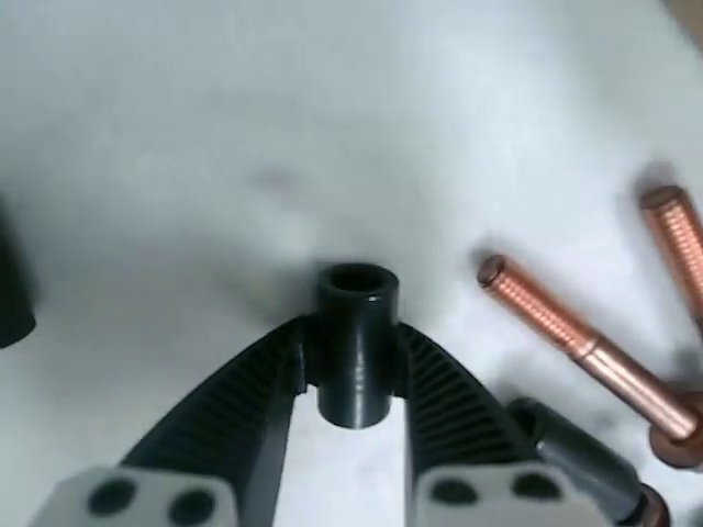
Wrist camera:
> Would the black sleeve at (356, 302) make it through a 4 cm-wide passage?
Yes
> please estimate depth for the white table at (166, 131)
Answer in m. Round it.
0.10 m
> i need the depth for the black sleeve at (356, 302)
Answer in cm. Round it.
11 cm
